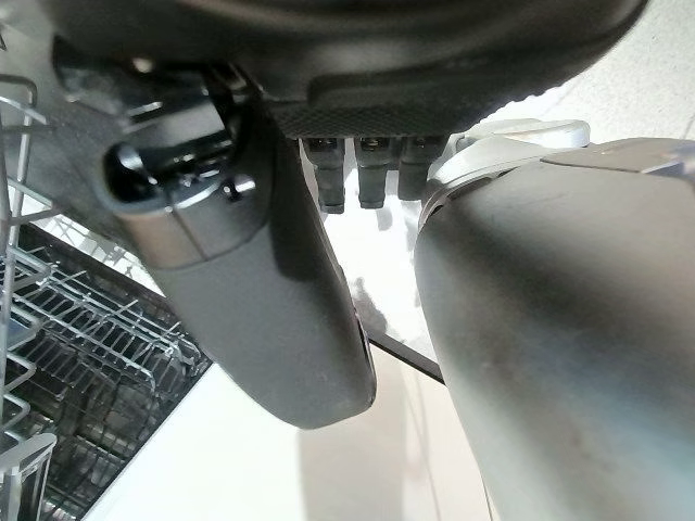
Question: What depth would a depth sensor at the camera report for the point at (242, 295)? (in meters) Just the number.
Answer: 0.064

Question: What's the depth of the point at (658, 201) in this frame? (in meters) Just the number.
Answer: 0.068

Question: Depth of the point at (503, 103) from the viewer? (in meters) Just the number.
Answer: 0.061

